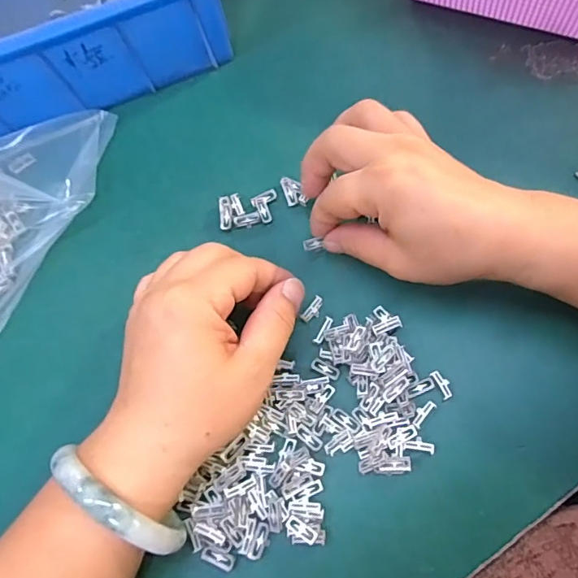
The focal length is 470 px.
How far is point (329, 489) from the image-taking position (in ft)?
0.815

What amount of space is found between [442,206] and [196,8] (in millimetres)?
213

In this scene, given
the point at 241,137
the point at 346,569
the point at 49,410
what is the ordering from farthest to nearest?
1. the point at 241,137
2. the point at 49,410
3. the point at 346,569

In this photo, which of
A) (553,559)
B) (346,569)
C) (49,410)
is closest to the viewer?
(553,559)

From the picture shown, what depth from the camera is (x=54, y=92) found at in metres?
0.332

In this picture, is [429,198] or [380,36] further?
[380,36]

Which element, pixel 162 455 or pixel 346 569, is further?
pixel 346 569

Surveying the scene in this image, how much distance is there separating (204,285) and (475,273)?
130 mm

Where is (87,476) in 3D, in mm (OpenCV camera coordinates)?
(-76, 74, 206)

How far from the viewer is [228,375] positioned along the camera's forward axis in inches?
8.40

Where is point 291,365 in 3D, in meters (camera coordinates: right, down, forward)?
(0.005, 0.043, 0.270)

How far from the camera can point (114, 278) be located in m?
0.313

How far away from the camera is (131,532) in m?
0.201

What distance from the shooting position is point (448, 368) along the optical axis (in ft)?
0.846

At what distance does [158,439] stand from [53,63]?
0.794ft

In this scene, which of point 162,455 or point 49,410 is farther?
point 49,410

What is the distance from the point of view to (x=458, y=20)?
1.116 feet

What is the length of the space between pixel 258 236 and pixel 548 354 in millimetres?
190

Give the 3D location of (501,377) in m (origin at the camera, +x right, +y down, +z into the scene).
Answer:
(0.123, 0.050, 0.253)

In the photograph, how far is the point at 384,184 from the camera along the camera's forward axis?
0.218 m

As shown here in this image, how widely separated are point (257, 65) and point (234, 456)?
0.270 meters

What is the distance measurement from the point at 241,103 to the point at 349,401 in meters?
0.223

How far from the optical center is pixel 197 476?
0.257 meters
